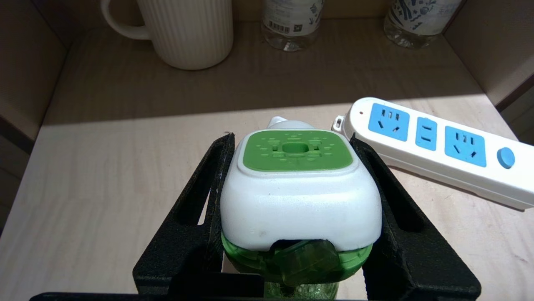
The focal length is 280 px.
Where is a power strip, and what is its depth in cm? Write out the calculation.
Pixel: (438, 146)
Endpoints: (429, 178), (447, 120)
Size in pixels = √((447 − 429)² + (178 − 120)²) = 61 px
Actual size ≈ 5.4 cm
Distance = focal length × actual size ÷ size in pixels = 280 × 5.4 ÷ 61 = 24.8 cm
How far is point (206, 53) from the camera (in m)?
0.29
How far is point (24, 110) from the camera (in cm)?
23.9
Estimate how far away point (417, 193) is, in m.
0.24
